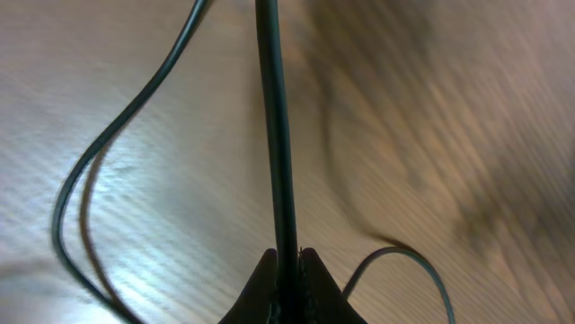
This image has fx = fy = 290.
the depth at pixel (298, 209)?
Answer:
191 millimeters.
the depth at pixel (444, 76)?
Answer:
198 millimeters.
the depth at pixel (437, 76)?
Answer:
197 millimeters.
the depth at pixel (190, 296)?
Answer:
185 millimeters.
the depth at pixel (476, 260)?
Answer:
241 millimeters.
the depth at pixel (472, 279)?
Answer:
245 millimeters.
